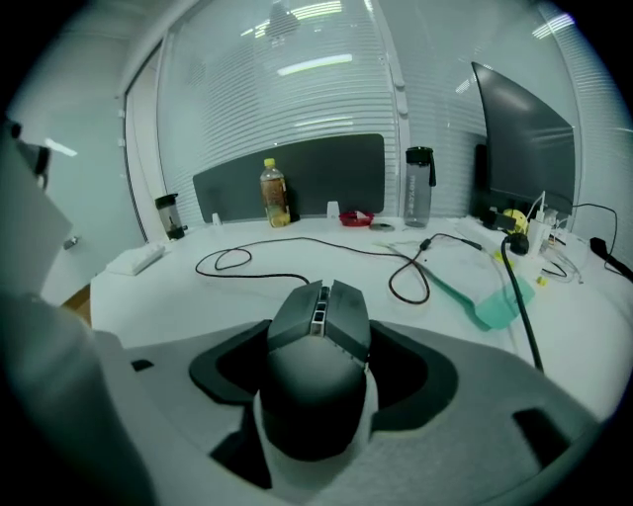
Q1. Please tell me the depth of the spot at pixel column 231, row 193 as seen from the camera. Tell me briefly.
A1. Around 538 millimetres.

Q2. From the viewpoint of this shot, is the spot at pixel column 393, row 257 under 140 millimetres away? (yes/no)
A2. no

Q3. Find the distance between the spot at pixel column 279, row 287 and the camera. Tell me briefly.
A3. Somewhere near 202 millimetres.

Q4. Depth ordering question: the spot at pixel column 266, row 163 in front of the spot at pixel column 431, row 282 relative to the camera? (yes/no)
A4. no

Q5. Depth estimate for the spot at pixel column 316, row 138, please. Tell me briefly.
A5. 391 millimetres from the camera.

